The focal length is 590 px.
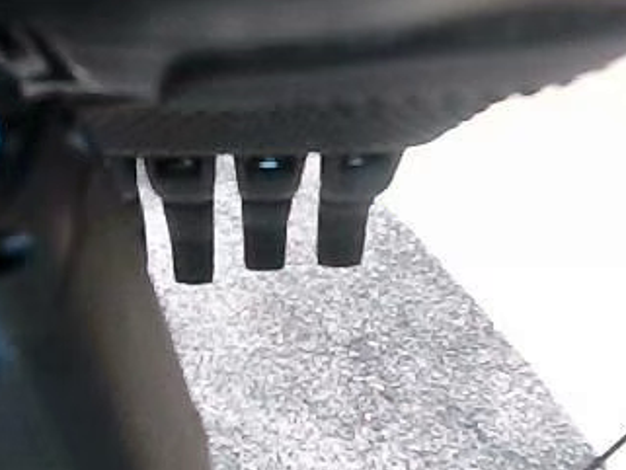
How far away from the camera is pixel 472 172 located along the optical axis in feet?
2.15

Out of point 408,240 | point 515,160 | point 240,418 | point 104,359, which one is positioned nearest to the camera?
point 104,359

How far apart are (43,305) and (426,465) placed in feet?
1.44

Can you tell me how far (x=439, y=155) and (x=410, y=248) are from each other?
0.14 m

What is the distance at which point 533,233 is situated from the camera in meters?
0.61

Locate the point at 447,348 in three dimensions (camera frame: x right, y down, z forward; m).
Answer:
(0.112, 0.097, 0.514)

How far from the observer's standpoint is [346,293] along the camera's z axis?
1.739 ft

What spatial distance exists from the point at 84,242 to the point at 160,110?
17 mm

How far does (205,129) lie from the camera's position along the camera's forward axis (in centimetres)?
7.3

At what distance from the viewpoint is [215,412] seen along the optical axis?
43.5 centimetres

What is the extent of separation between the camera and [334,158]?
0.12 m

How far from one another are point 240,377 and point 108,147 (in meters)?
0.41

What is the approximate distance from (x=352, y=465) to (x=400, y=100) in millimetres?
407

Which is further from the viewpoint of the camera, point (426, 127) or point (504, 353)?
point (504, 353)

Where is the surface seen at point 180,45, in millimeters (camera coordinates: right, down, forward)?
(-12, -17, 55)

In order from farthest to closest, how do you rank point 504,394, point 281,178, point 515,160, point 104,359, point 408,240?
point 515,160
point 408,240
point 504,394
point 281,178
point 104,359

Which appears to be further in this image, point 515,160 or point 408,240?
point 515,160

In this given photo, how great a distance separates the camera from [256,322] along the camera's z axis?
493mm

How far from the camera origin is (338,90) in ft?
0.21

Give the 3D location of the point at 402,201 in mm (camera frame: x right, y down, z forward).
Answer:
(86, -30, 612)

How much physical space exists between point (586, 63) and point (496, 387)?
0.47 metres

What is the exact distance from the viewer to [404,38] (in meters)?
0.06

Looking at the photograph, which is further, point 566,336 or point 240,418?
point 566,336
